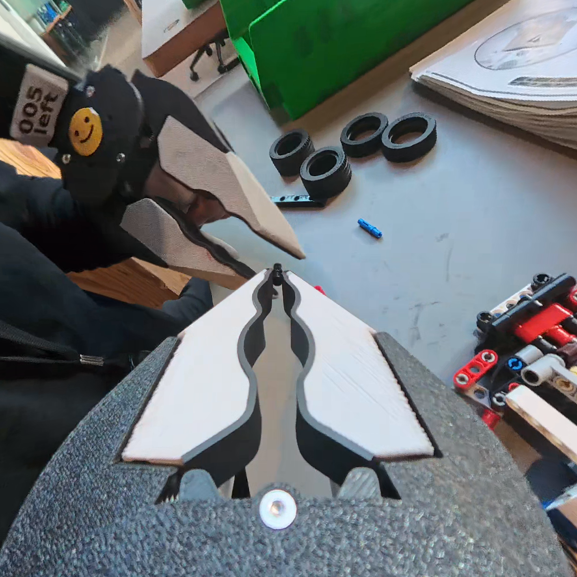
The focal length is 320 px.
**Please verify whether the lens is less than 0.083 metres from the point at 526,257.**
No

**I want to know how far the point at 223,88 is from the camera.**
Approximately 0.543 metres

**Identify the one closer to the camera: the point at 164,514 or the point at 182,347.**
The point at 164,514

